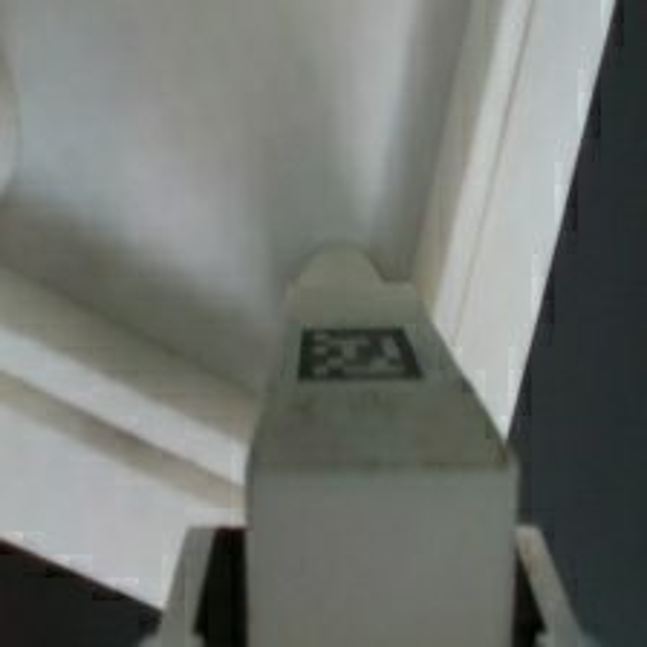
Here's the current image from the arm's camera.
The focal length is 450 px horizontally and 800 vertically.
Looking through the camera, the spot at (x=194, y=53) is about 13.1 cm away.
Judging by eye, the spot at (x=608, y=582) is 17.2 cm from the camera.
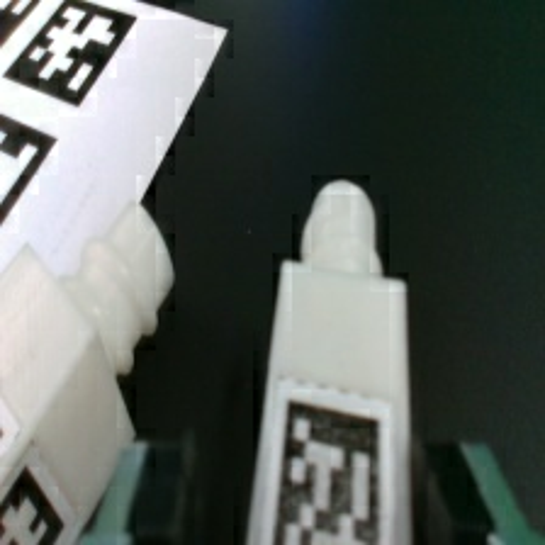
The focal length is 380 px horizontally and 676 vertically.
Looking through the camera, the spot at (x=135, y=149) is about 16.1 cm away.
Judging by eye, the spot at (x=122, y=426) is 10.4 cm from the camera.
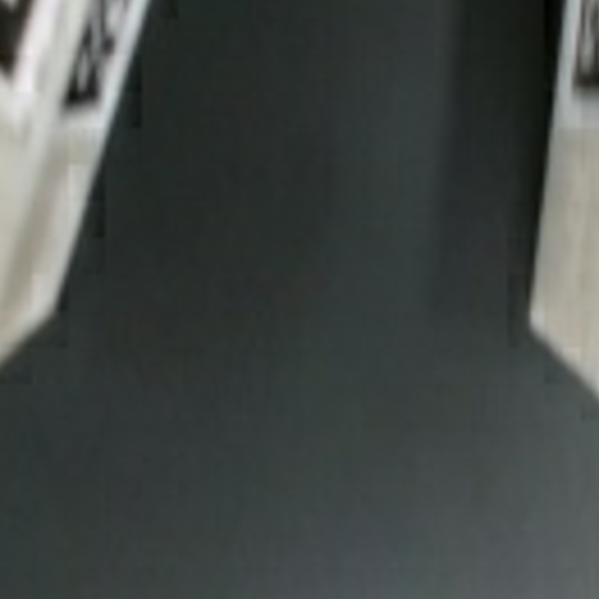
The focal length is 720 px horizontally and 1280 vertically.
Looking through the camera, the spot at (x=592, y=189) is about 9.8 cm away.
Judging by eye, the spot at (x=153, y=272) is 12.5 cm from the camera.
